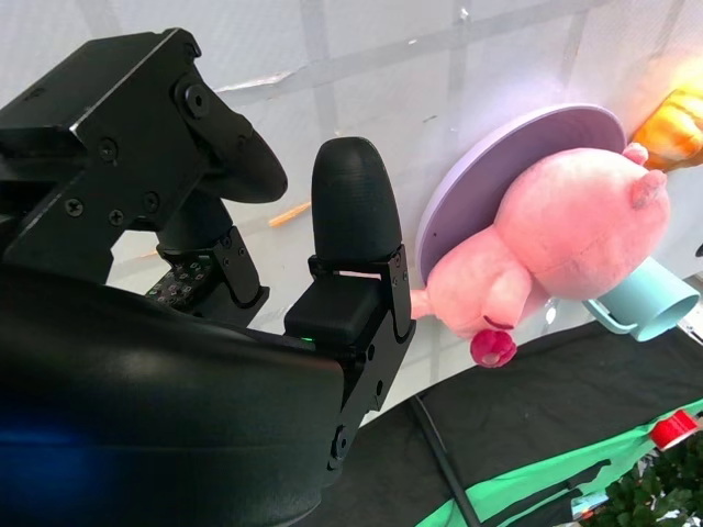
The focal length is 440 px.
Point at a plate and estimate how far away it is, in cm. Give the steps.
Position in the image: (483, 181)
Endpoints: (417, 234), (605, 109)
Span in pixels = √((605 - 417)² + (234 - 109)²) = 226 px
True span ≈ 15.4 cm
Depth = focal length × true span / span in pixels = 440 × 15.4 / 226 = 30.0 cm
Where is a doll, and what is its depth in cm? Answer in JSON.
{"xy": [560, 247], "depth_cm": 28.4}
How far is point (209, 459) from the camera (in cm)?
6.4
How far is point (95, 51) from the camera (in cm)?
8.7
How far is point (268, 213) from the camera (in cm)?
28.1
